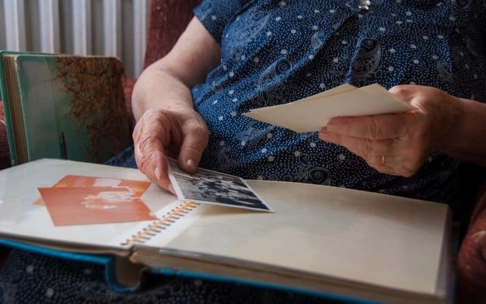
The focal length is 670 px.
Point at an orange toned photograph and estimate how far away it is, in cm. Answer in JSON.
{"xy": [93, 205], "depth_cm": 51.8}
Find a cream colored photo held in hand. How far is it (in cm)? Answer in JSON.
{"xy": [330, 107], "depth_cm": 50.3}
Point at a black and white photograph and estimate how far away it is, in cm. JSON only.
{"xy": [214, 188], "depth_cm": 56.7}
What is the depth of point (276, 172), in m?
0.65
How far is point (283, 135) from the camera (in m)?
0.65
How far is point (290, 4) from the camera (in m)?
0.70
